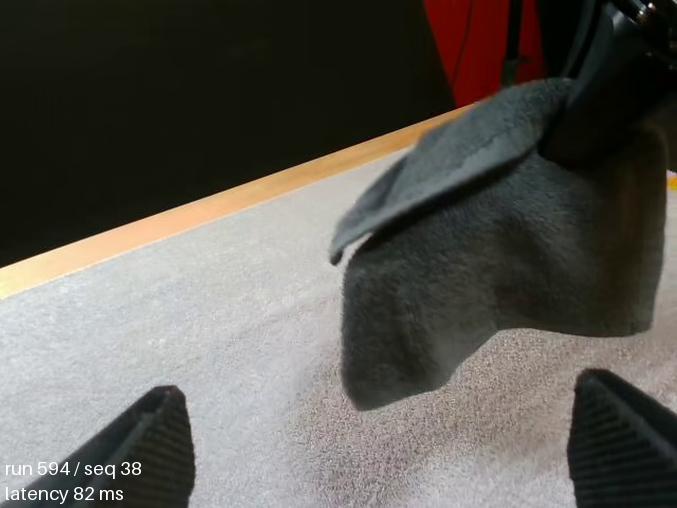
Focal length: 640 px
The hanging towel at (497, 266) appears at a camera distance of 28.8 centimeters.
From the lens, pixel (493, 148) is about 27.6 centimeters away.
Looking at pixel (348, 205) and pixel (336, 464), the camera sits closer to pixel (336, 464).
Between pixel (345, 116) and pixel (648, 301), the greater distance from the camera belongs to pixel (345, 116).
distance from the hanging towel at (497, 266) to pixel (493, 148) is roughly 5.2 centimeters
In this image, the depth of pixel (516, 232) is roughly 28.1 centimeters.
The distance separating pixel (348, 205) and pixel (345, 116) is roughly 78.5 centimeters.
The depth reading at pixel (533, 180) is 27.5 centimeters.
